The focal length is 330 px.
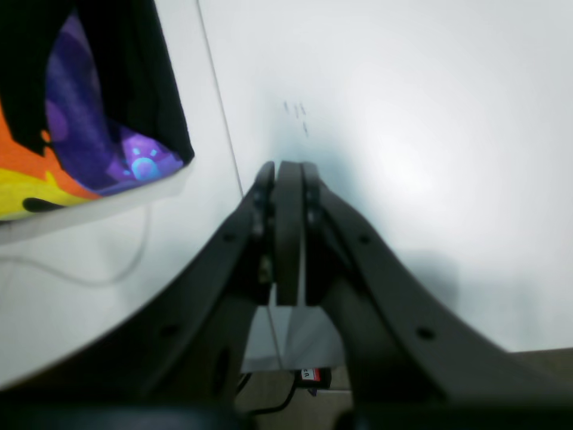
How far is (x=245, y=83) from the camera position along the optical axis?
15.1 centimetres

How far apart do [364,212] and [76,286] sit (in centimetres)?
16.6

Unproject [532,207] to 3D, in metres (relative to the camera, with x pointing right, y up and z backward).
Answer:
(0.103, 0.003, -0.134)

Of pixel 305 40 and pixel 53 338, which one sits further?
pixel 53 338

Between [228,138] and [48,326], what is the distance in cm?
16.0

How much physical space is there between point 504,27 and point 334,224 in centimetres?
11.3

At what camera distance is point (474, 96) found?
132 millimetres

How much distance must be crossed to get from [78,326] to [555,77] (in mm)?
265

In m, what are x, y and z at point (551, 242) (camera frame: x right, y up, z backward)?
(0.112, -0.012, -0.134)

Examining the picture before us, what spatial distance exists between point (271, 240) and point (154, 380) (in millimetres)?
49

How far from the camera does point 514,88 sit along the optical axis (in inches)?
5.06

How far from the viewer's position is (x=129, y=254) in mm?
178

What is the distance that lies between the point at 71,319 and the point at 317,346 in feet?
0.473

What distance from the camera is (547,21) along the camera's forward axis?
123 millimetres

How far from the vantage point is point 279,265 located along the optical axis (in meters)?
0.091

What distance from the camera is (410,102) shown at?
13.7 cm

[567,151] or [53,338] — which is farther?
[53,338]

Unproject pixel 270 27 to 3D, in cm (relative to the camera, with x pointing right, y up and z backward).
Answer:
(-0.7, 8.3, -14.5)

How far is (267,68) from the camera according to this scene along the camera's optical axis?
0.148m

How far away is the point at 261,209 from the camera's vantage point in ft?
0.305

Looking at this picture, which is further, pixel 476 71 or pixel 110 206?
pixel 110 206
